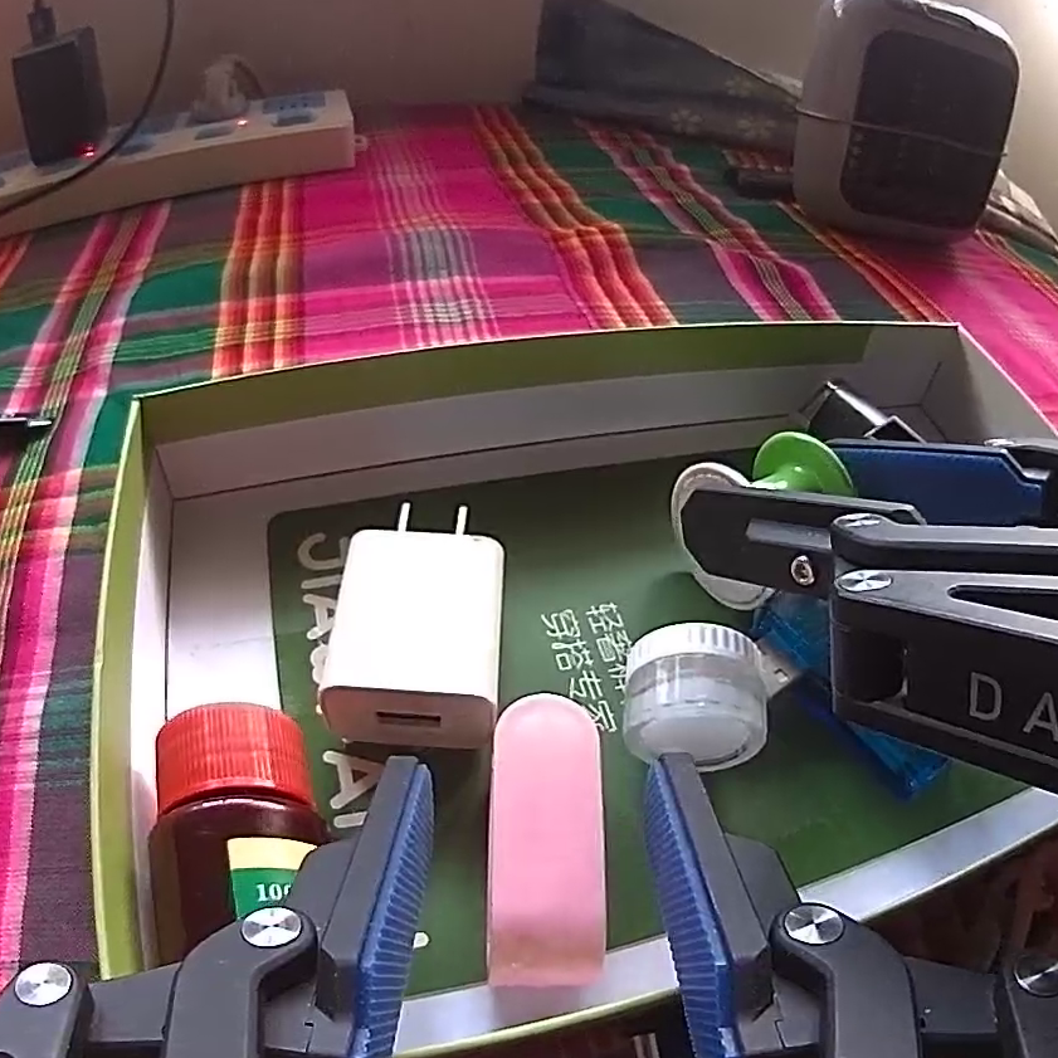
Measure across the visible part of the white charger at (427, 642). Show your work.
Physical size ≈ 3.2 cm
Edges: (328, 637), (500, 646)
Apparent size = sqrt((500 - 328)^2 + (646 - 637)^2) = 172 px
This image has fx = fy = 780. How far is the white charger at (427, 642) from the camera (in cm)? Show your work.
Distance from the camera = focal length * physical size / apparent size = 780 * 3.2 / 172 = 14.5 cm
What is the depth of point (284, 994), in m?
0.072
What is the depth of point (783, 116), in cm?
39.6
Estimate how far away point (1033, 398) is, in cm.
26.2
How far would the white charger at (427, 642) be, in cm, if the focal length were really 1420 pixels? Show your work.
Distance from the camera = focal length * physical size / apparent size = 1420 * 3.2 / 172 = 26.4 cm
